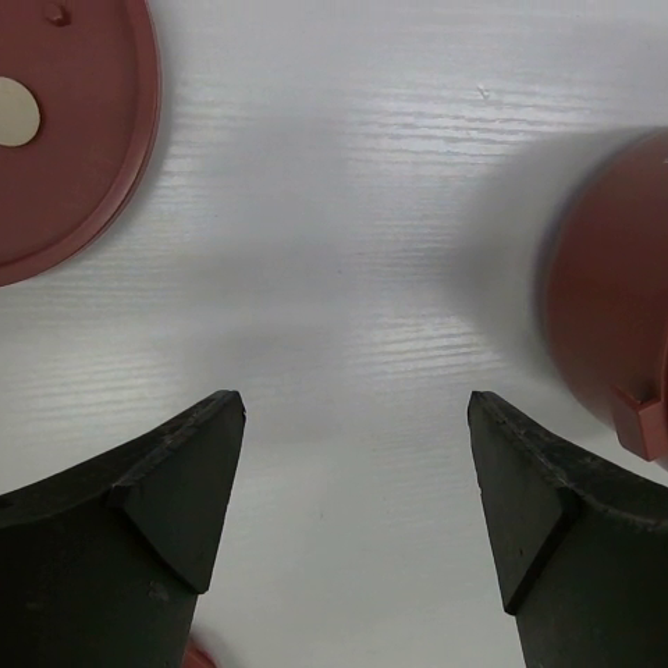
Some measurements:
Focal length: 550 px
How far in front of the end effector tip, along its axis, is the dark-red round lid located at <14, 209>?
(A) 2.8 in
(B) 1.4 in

A

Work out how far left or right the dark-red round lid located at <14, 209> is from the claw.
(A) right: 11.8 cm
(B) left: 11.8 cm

B

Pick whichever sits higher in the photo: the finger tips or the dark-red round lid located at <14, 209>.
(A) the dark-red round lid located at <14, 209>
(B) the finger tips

A

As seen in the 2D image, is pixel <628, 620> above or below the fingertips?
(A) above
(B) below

B

